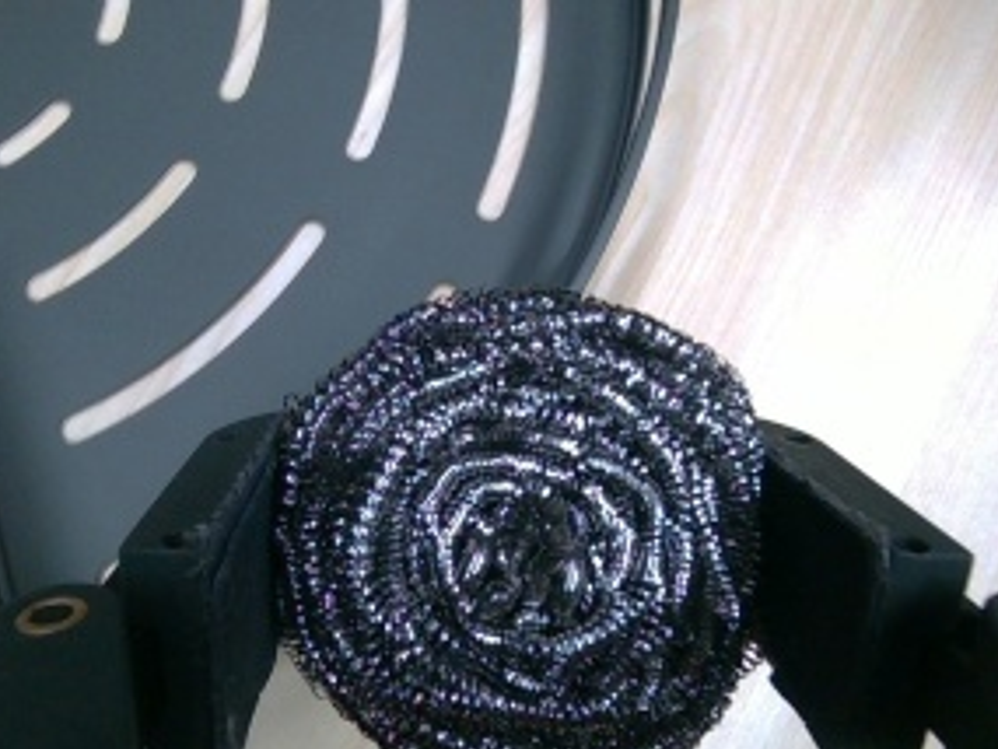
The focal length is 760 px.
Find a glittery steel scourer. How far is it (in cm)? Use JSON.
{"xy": [516, 481], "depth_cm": 8.2}
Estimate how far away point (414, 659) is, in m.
0.082
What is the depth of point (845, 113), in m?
0.214
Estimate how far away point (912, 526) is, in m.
0.073
